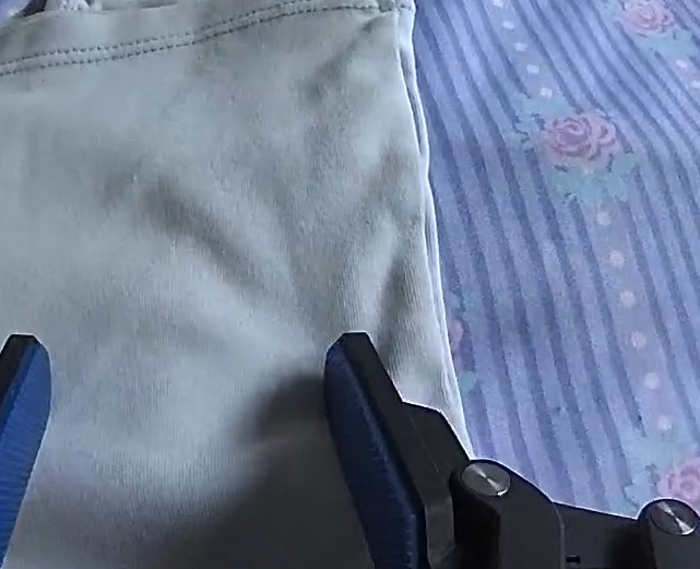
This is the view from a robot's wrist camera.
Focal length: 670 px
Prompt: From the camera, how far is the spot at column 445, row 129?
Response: around 161 mm

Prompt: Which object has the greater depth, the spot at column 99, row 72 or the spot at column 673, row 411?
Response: the spot at column 99, row 72

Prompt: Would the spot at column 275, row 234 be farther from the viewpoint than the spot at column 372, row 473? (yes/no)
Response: yes

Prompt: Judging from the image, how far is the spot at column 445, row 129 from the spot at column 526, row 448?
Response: around 78 mm

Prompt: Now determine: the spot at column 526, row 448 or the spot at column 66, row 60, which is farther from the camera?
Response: the spot at column 66, row 60

